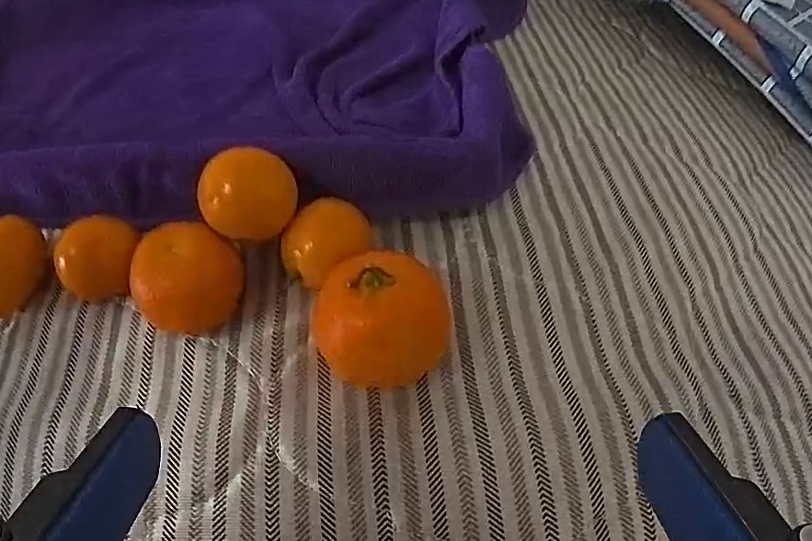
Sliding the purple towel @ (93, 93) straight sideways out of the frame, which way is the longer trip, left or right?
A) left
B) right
B
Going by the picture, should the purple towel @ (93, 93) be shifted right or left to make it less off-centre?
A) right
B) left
A
